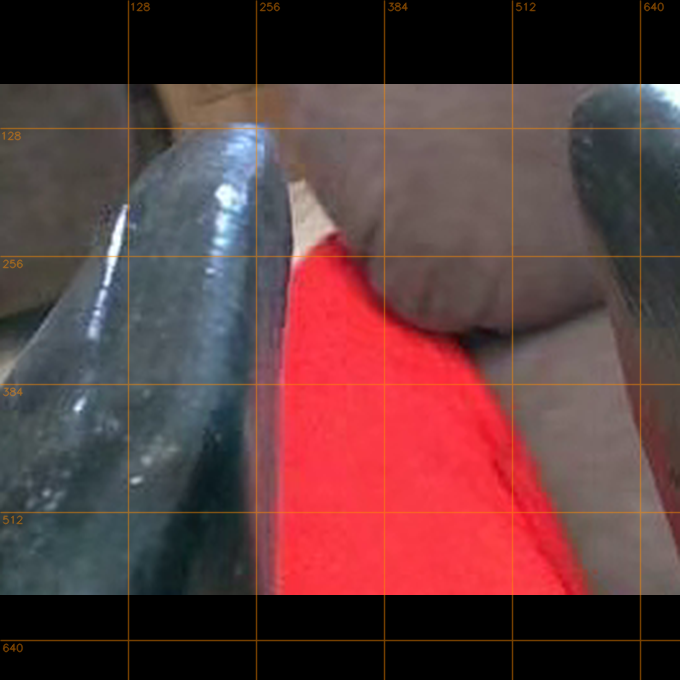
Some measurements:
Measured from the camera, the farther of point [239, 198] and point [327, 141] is point [327, 141].
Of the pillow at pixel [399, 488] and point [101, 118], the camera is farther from point [101, 118].
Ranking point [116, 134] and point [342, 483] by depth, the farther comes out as point [116, 134].
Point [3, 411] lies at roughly 6.4cm from the camera.
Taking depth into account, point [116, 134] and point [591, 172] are 98.5cm apart.
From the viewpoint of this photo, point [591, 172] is 9.3cm away.
